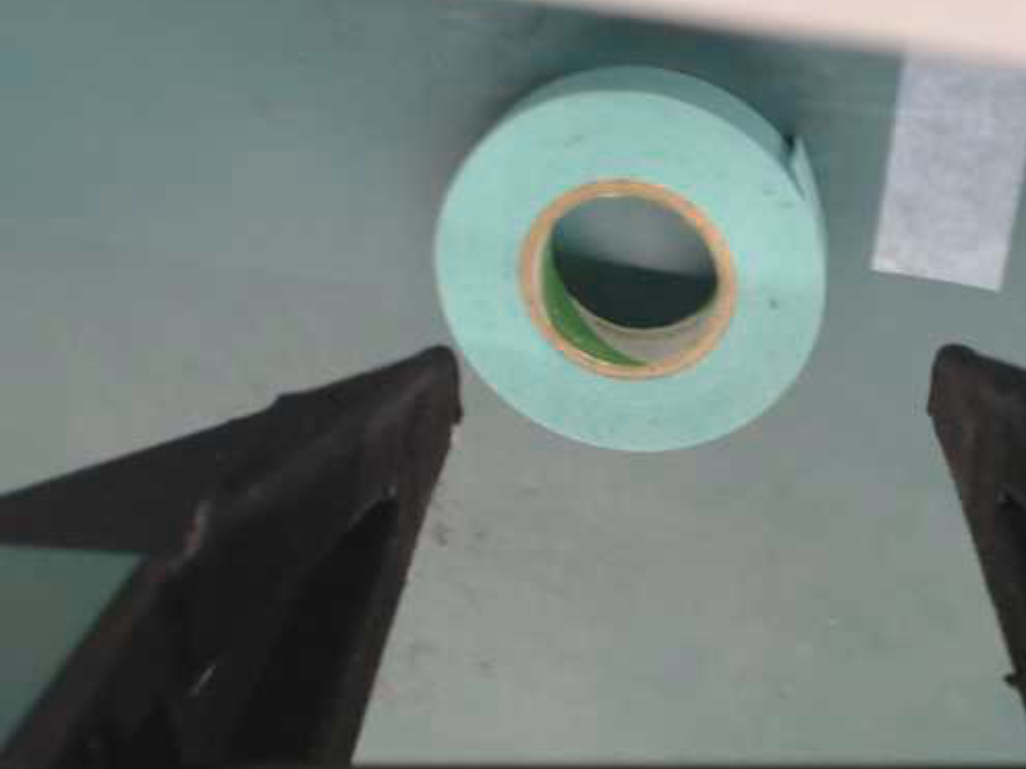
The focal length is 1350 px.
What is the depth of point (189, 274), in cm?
20.3
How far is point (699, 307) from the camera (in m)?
0.192
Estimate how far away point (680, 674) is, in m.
0.224
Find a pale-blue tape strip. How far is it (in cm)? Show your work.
Location: (956, 168)
Opposite edges: (885, 160), (1022, 182)
Span in pixels = √((1022 − 885)² + (182 − 160)²) = 139 px
True span ≈ 1.8 cm
Distance from the camera = focal length × true span / span in pixels = 1350 × 1.8 / 139 = 17.5 cm
